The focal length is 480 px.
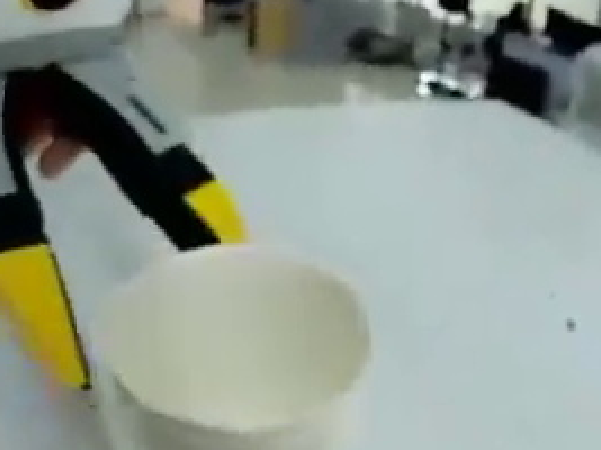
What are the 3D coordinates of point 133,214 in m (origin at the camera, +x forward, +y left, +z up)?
(0.398, 0.143, 0.011)

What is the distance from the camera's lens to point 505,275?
0.372m

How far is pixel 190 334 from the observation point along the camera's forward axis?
0.411 ft

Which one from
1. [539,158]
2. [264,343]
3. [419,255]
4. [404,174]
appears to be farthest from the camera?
[539,158]

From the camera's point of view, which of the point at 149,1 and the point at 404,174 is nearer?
the point at 404,174

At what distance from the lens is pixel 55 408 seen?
0.211m

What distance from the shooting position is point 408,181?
1.695 ft

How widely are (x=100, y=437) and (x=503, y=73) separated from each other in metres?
4.585

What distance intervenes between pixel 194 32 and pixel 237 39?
0.503 meters

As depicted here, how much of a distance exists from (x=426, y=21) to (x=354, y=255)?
4838 mm

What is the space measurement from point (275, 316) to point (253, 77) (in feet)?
14.281

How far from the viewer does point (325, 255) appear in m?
0.366

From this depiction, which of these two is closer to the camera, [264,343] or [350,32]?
[264,343]

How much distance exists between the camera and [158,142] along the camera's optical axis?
19.1 cm

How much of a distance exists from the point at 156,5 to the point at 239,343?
5636 millimetres

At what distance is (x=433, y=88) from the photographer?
177.68 inches

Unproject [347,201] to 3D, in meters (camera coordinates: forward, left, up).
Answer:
(0.452, -0.045, 0.023)

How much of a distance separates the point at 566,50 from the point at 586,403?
4627mm

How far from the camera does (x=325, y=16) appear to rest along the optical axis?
462.2 centimetres

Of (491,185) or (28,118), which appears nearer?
(28,118)

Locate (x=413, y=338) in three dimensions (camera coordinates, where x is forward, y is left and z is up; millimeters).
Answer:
(292, -73, -69)

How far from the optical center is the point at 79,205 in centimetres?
40.9

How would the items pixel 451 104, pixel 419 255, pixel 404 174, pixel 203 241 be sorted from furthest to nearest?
pixel 451 104
pixel 404 174
pixel 419 255
pixel 203 241
